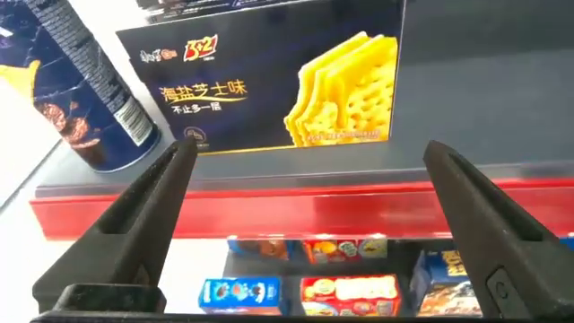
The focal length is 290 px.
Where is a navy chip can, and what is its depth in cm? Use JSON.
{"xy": [56, 68], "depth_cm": 18.4}
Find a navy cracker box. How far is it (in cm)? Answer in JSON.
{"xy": [265, 72], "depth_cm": 17.9}
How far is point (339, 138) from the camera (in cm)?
21.6
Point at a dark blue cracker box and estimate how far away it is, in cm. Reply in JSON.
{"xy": [445, 276], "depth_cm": 39.3}
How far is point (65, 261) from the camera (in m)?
0.07
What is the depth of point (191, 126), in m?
0.23
